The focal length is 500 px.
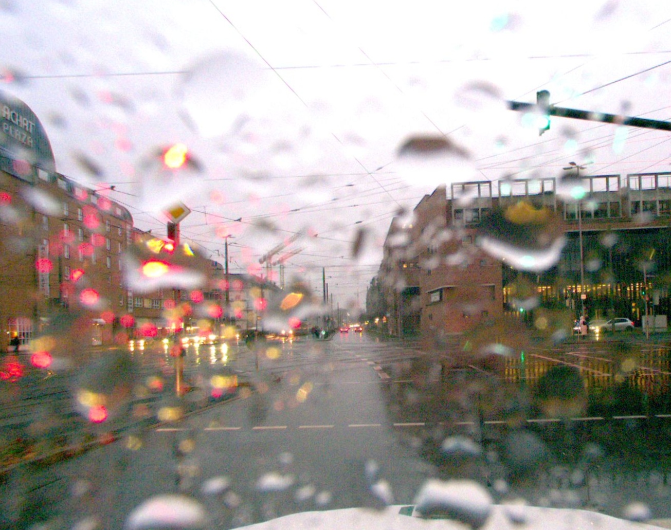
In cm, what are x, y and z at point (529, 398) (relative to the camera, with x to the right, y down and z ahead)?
(370, 251, 886)

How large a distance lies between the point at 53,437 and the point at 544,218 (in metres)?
63.6

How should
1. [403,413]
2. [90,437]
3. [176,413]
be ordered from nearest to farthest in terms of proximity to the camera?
[90,437]
[403,413]
[176,413]

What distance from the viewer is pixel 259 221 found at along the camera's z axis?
11377 mm

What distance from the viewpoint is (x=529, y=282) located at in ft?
200

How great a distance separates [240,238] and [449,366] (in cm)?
5804

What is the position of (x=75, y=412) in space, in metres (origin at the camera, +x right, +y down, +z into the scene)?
(-5.16, 3.01, 11.13)

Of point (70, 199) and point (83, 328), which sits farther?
point (83, 328)

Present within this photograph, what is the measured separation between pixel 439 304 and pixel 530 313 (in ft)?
42.4

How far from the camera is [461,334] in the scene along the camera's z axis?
63.9 metres

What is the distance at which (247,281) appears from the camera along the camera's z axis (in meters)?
11.4

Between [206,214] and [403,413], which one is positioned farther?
[206,214]

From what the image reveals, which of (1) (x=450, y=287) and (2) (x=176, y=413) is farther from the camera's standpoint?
(1) (x=450, y=287)

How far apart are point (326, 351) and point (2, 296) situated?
34.1 m

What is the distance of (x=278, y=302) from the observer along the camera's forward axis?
11.4m

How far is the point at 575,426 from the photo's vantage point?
121ft

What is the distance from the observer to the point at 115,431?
25.7 ft

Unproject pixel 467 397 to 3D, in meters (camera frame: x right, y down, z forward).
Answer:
(2.63, 2.60, 9.48)

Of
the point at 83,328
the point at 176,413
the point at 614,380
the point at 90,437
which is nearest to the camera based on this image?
the point at 90,437

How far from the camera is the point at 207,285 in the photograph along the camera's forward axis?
36.8 ft

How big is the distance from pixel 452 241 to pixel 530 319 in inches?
568

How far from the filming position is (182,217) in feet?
36.5

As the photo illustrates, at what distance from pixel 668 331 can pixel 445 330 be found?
31.0 meters
